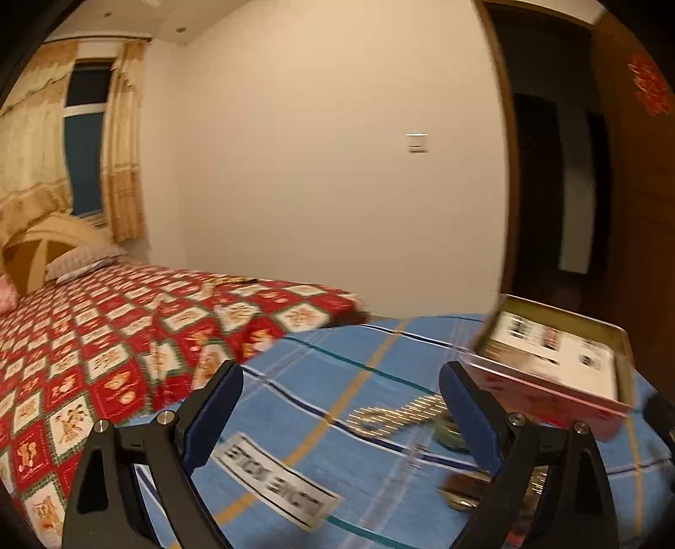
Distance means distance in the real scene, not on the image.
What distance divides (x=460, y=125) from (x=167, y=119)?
86.51 inches

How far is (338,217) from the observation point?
1359mm

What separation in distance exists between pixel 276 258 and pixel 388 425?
60.06 inches

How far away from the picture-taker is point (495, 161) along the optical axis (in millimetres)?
936

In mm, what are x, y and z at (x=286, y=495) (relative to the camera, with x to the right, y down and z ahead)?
(-37, 141, 136)

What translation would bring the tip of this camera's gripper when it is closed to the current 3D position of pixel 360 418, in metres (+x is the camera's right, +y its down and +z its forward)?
(0.018, 0.076, 0.076)

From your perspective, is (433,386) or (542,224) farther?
(542,224)

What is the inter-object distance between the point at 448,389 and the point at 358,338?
0.216m

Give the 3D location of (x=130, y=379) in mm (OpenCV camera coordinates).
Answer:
(-264, 111, 234)

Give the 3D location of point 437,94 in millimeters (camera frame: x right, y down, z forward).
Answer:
(467, -942, 916)

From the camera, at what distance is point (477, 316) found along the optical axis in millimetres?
346

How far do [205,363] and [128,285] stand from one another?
2.281 ft

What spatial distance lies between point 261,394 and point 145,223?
7.050 feet

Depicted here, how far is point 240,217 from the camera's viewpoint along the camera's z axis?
5.345 ft

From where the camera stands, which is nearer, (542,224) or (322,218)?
(322,218)

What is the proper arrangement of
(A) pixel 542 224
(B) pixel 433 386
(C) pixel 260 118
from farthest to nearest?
(A) pixel 542 224 > (C) pixel 260 118 > (B) pixel 433 386

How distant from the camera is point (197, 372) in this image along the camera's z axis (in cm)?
26.7

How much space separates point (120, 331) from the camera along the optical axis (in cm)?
36.3

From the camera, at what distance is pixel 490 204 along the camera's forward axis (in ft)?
3.355

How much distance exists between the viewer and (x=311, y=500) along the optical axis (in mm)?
134

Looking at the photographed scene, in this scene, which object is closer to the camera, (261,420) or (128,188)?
(261,420)

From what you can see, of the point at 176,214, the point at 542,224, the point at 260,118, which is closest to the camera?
the point at 260,118

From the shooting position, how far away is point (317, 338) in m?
0.314

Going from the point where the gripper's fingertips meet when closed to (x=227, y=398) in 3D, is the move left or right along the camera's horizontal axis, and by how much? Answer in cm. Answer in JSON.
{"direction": "left", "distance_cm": 4.4}

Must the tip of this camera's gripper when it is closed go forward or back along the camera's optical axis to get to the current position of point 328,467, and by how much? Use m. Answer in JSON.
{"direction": "forward", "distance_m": 0.031}

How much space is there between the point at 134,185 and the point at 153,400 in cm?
204.0

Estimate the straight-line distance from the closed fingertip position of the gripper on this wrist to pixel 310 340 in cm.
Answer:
18.3
